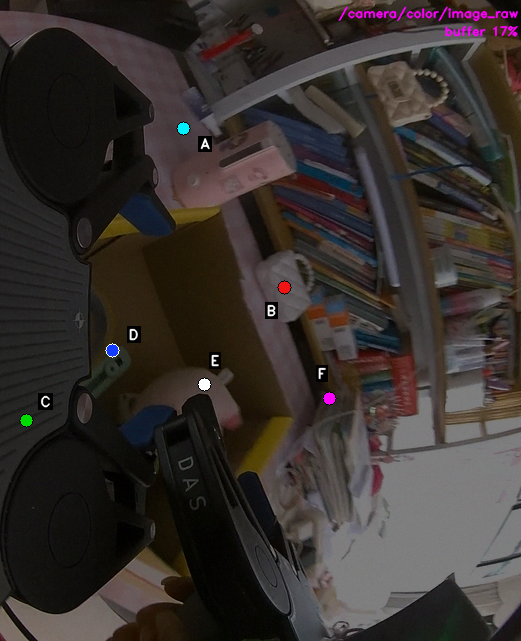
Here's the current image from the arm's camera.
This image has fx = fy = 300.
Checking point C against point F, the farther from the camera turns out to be point F.
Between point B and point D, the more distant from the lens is point B.
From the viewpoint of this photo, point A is 17.4 inches away.
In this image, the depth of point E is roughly 10.1 inches.
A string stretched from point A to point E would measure 17.3 inches.
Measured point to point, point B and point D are 14.1 inches apart.
